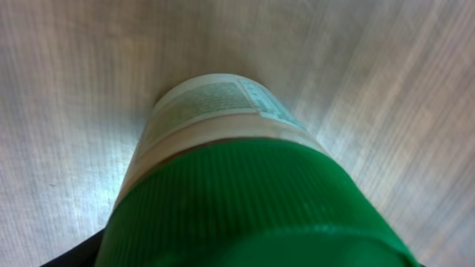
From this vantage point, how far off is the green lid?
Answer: 4.8 cm
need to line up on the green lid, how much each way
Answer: 0.4 cm to the right; 3.9 cm up
